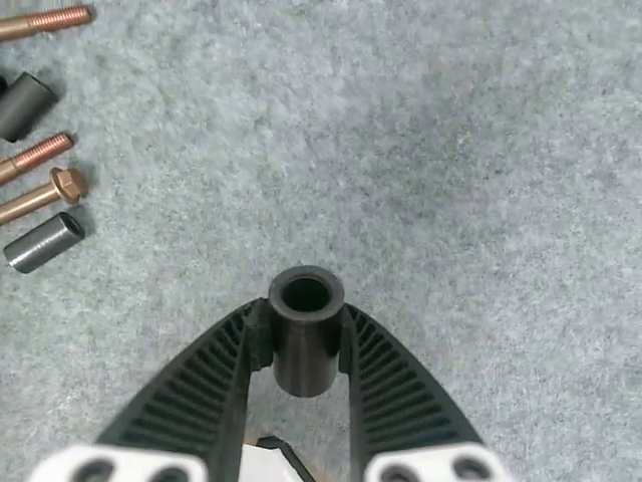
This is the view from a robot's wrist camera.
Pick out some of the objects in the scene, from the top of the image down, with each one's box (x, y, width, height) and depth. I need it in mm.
copper threaded bolt: [0, 6, 92, 34]; 237 mm
copper threaded bolt: [0, 133, 73, 53]; 240 mm
copper threaded bolt: [0, 168, 88, 58]; 235 mm

